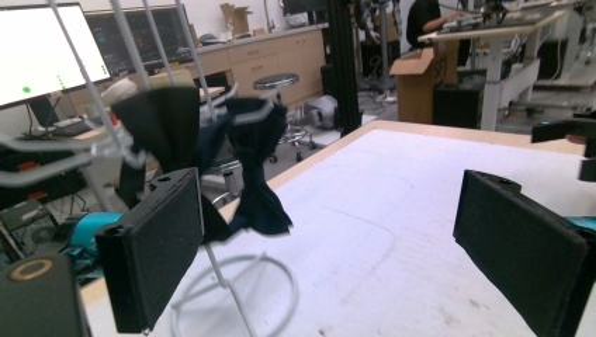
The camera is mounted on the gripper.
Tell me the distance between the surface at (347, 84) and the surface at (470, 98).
1.03m

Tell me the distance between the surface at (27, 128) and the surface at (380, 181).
2.91m

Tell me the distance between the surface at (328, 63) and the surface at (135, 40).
2.29m

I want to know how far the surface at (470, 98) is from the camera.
2.03m

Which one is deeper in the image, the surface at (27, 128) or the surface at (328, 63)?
The surface at (328, 63)

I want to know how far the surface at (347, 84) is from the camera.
1.54m

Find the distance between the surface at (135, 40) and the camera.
1.66m

